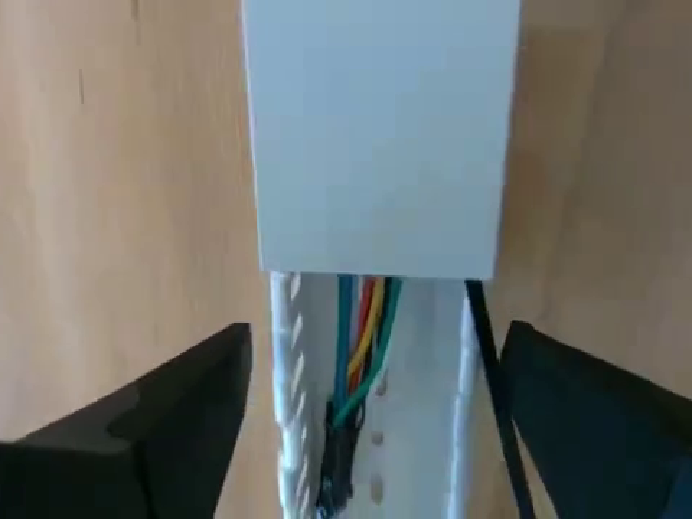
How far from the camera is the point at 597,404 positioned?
0.239ft

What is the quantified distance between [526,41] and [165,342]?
0.494 ft

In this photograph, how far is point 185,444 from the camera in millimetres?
69

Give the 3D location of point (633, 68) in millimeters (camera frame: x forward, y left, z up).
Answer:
(122, -74, 49)

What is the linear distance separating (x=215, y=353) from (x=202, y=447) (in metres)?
0.017

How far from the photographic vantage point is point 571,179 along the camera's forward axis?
133 mm

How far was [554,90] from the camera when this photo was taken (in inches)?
4.95

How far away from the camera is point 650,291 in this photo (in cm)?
14.2

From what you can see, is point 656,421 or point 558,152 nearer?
point 656,421

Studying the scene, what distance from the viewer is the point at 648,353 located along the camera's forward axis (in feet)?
0.488

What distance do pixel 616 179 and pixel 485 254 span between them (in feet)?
0.247

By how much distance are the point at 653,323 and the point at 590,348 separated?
0.064ft

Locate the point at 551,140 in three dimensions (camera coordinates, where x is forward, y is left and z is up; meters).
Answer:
(0.130, -0.056, 0.033)

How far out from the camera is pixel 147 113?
0.140 metres

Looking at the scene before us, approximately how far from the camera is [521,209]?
137 millimetres

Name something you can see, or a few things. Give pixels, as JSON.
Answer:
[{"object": "cables", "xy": [361, 339]}, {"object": "white channel", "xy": [379, 137]}]

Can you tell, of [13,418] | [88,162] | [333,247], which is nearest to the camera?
[333,247]

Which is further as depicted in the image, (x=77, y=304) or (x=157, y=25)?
(x=77, y=304)
